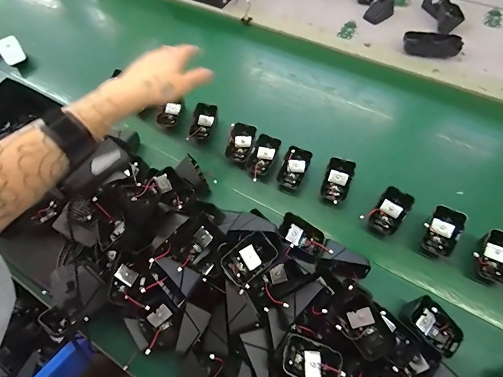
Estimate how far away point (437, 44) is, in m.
0.603
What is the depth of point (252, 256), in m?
0.371
